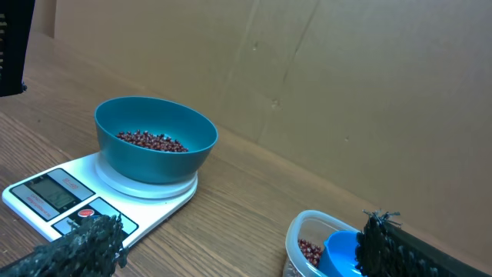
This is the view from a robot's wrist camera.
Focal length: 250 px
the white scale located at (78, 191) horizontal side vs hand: left
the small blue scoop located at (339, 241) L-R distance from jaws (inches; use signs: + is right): +4.6
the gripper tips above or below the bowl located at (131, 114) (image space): below
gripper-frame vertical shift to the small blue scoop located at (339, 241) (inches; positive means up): -6.8
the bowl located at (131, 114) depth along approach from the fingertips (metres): 0.306
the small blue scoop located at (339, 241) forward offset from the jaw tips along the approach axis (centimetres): 15.4
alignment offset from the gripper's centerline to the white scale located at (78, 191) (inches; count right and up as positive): -8.0, -4.4
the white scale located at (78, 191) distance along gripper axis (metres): 0.173
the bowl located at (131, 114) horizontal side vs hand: left
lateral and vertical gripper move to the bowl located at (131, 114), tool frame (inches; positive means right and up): -7.2, -2.4
